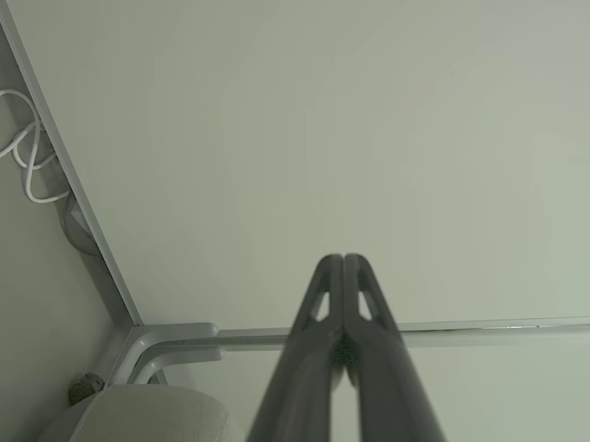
lens-to-surface at (537, 74) distance (metres): 0.585
sensor-to-surface at (44, 281) distance (metres): 0.796
the surface at (526, 113)–the surface at (44, 281) distance (metres): 0.881
farther from camera (the surface at (469, 327) vs the surface at (526, 113)): surface at (469, 327)
distance between the surface at (469, 327) and the surface at (537, 74) (metres): 0.536
nearer the camera, the surface at (101, 19) or the surface at (276, 213): surface at (101, 19)
depth at the surface at (98, 441) (metres): 0.630
line length the surface at (276, 213) to the surface at (98, 441) (metres): 0.449
